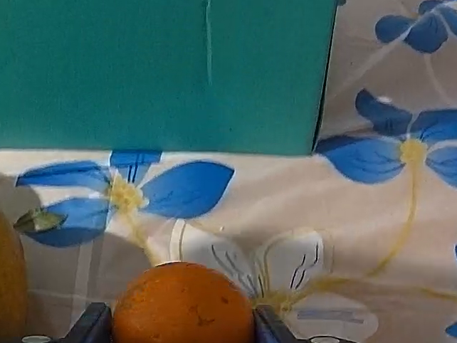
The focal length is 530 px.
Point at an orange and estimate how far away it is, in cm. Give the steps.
Position in the image: (181, 322)
Opposite edges: (112, 333), (253, 333)
Size in pixels = 253 − 112 = 141 px
True size ≈ 3.3 cm
Depth = focal length × true size / size in pixels = 530 × 3.3 / 141 = 12.4 cm
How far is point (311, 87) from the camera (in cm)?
23.1
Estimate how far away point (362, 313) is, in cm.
20.5
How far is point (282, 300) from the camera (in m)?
0.211
